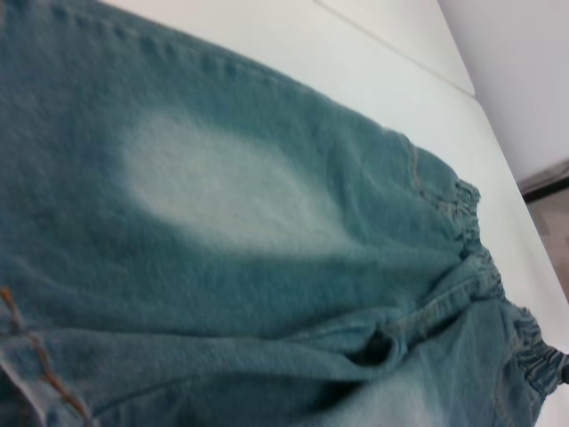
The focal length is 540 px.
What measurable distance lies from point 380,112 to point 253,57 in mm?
193

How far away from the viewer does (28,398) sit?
0.578 ft

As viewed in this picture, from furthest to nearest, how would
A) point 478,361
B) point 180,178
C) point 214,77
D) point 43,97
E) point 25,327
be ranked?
point 478,361, point 214,77, point 180,178, point 43,97, point 25,327

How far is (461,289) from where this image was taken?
471 mm

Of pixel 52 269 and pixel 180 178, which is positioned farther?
pixel 180 178

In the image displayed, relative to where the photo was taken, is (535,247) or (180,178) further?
(535,247)

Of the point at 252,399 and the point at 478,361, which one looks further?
the point at 478,361

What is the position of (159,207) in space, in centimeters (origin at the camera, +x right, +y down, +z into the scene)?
(-5.9, -0.5, 26.9)

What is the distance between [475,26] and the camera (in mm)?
938

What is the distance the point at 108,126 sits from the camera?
264 mm

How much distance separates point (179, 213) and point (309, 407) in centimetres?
11.8

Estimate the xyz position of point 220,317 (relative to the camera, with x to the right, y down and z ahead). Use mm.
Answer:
(-29, 50, 269)

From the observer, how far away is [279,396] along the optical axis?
0.26 meters

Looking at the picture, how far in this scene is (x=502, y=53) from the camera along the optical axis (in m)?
0.91

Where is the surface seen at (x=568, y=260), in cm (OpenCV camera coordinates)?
(194.2, 29.1, 366.8)

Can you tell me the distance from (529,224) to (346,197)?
0.53 m

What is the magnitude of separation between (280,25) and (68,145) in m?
0.27

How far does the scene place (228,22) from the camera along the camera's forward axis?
39.3 centimetres

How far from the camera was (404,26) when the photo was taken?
2.445ft

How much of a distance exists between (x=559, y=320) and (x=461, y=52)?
1.578 ft

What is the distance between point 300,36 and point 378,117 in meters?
0.12

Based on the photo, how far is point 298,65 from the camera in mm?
453

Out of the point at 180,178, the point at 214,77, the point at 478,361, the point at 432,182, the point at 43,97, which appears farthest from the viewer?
the point at 432,182
